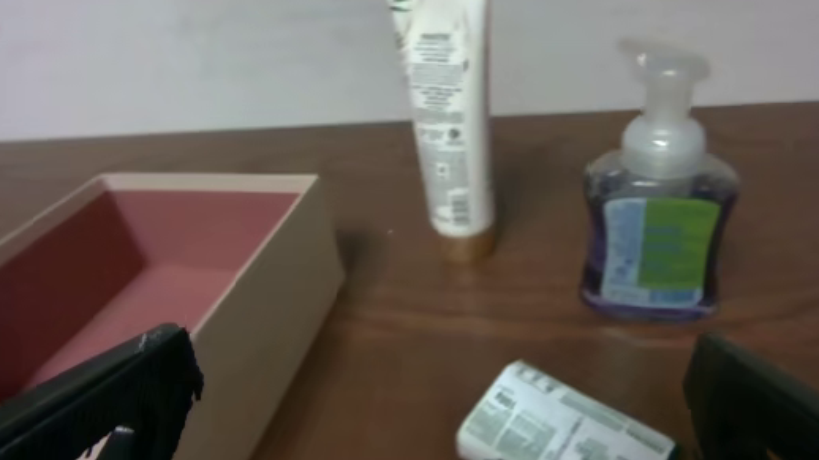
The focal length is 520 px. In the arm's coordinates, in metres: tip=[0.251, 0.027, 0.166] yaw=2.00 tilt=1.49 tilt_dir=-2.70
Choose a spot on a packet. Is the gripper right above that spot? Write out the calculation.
Packet: pixel (565, 422)
Where the gripper would land: below the image
Gap right in the image: about 0.037 m
Gap up in the image: about 0.090 m
Image right, in the arm's axes = (cos(yaw), sin(yaw)) = (cos(2.00), sin(2.00)) = (-0.416, 0.909)
Image up, in the arm's axes = (-sin(yaw), cos(yaw)) = (-0.909, -0.416)
Move = gap right * image right + gap up * image up = 0.037 * (-0.416, 0.909) + 0.090 * (-0.909, -0.416) = (-0.097, -0.004) m
Goal = tip + move = (0.251, 0.027) + (-0.097, -0.004) = (0.154, 0.023) m
Distance to move = sqrt((-0.097)^2 + (-0.004)^2) = 0.097 m
Lined up (within 0.02 m)? 0.097 >= 0.02, so no
